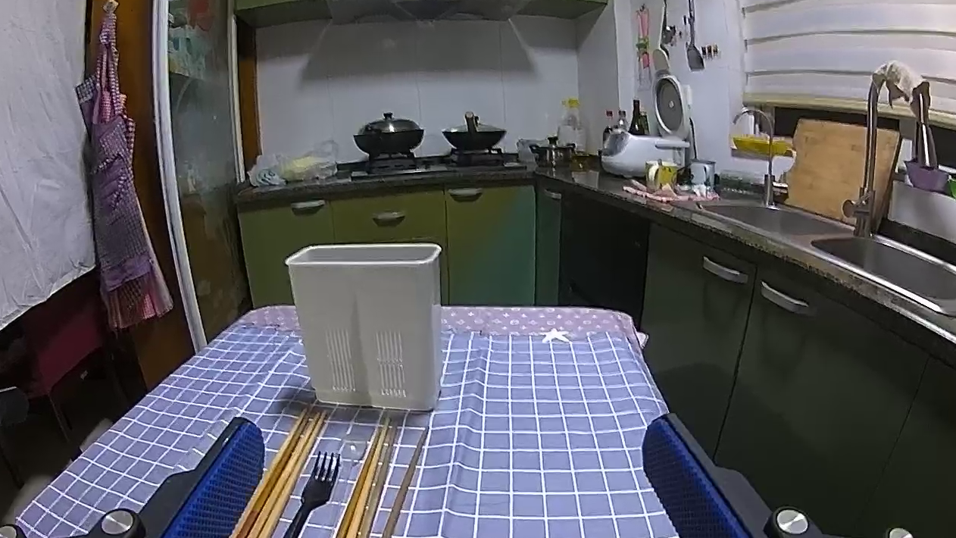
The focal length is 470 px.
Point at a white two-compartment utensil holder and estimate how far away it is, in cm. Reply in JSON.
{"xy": [369, 309], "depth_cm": 43.1}
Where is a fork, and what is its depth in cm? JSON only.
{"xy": [319, 487], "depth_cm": 36.0}
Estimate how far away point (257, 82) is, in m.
2.101
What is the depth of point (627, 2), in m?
1.807
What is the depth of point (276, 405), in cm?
48.0
